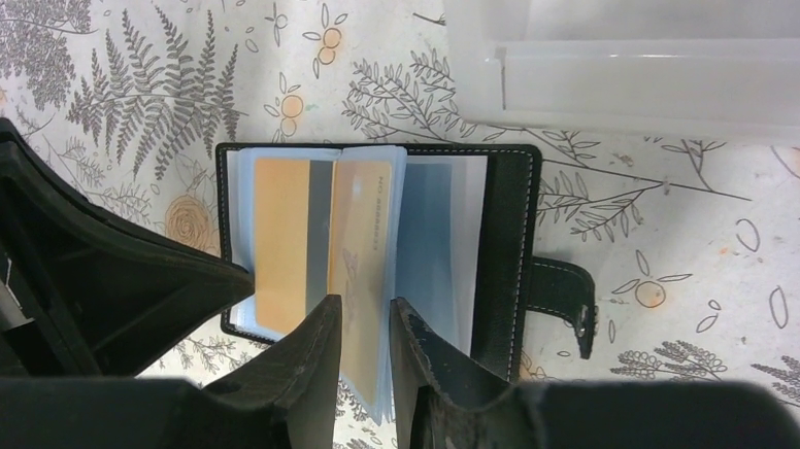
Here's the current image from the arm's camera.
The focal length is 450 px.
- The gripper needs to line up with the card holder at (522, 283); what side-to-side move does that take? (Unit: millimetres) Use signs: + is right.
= 61
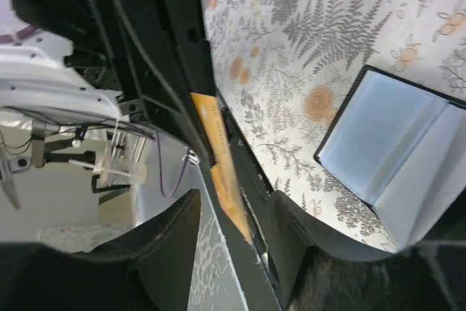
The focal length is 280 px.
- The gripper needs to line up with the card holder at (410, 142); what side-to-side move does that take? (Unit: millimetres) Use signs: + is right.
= 132
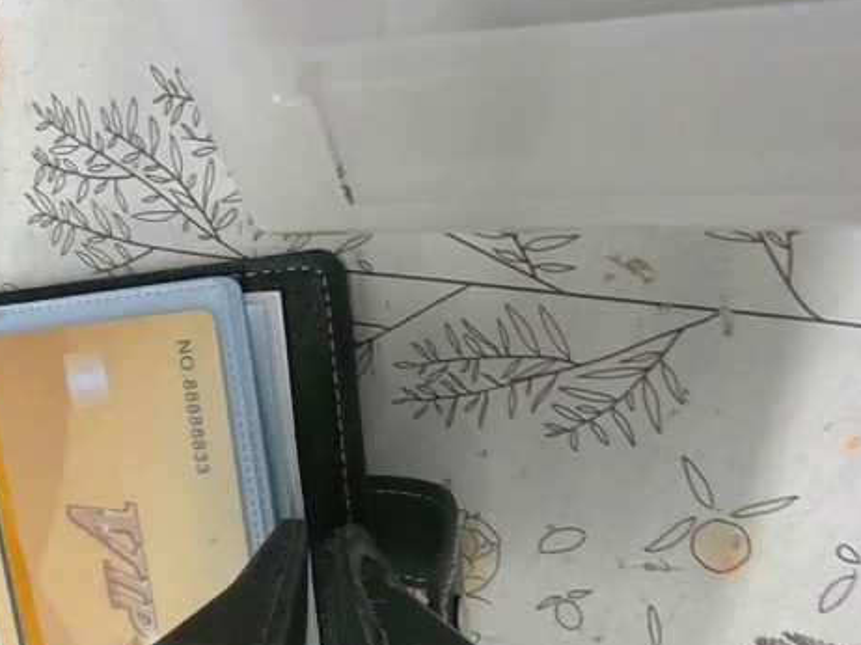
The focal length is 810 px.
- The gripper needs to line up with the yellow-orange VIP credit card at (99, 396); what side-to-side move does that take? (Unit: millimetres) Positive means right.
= -42
